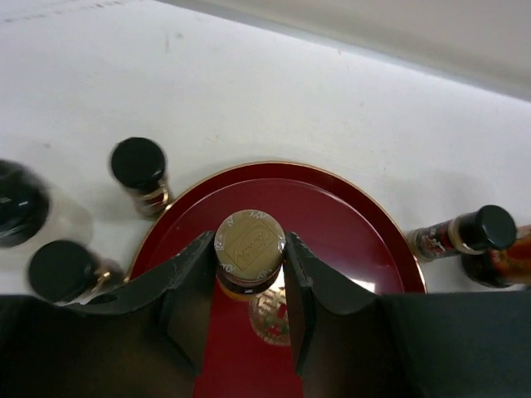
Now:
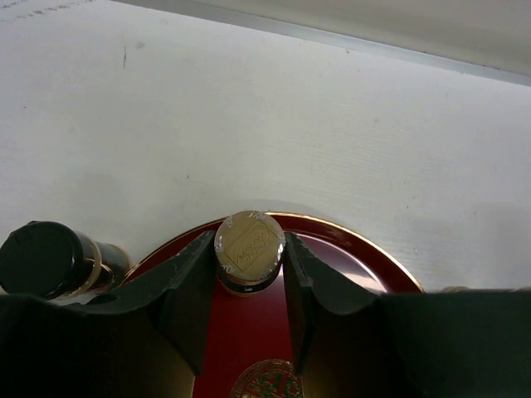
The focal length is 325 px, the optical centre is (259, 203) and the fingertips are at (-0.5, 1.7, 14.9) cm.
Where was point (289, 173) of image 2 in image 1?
[294, 138]
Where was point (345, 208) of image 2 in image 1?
[337, 167]
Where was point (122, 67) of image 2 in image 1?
[165, 52]
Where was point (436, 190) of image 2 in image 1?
[406, 158]
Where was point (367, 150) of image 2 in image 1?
[354, 125]
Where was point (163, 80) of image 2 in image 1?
[197, 63]
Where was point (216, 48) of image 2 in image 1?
[238, 42]
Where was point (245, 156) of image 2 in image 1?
[260, 123]
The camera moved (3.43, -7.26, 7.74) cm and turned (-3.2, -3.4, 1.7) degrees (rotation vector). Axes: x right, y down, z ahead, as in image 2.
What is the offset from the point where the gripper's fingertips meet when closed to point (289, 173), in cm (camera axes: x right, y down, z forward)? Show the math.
Same point in image 1: (294, 138)
Lens distortion: small
Corrected for the turn = (294, 138) rotated by (3.2, 3.4, -1.7) degrees = (312, 117)
Parallax in y = 117 - 173 = -56 px
Pixels from centre = 117 - 203 = -86 px
Depth = (focal length * move down - pixels from centre * move ahead) / parallax = (325 * (-7.26) - (-86) * 7.74) / (-56) = (-2359.5 - (-665.64)) / (-56) = -1693.86 / (-56) = 30.2 cm
Right of the camera = (x - centre x) * depth / focal length = (289 - 259) * 30.2 / 325 = 2.8 cm
Down from the camera = (y - centre y) * depth / focal length = (173 - 203) * 30.2 / 325 = -2.8 cm
Offset = (right, down, depth) - fingertips = (2.8, -2.8, 30.2) - (-0.5, 1.7, 14.9) = (3.3, -4.5, 15.3) cm
Between the fingers? no
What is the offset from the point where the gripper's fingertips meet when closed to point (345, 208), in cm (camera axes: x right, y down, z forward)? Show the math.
Same point in image 1: (337, 167)
Lens distortion: small
Corrected for the turn = (337, 167) rotated by (3.2, 3.4, -1.7) degrees = (357, 145)
Parallax in y = 145 - 208 = -63 px
Pixels from centre = 145 - 203 = -58 px
Depth = (focal length * move down - pixels from centre * move ahead) / parallax = (325 * (-7.26) - (-58) * 7.74) / (-63) = (-2359.5 - (-448.92)) / (-63) = -1910.58 / (-63) = 30.3 cm
Right of the camera = (x - centre x) * depth / focal length = (345 - 259) * 30.3 / 325 = 8.0 cm
Down from the camera = (y - centre y) * depth / focal length = (208 - 203) * 30.3 / 325 = 0.5 cm
Offset = (right, down, depth) - fingertips = (8.0, 0.5, 30.3) - (-0.5, 1.7, 14.9) = (8.5, -1.2, 15.4) cm
Between the fingers? no
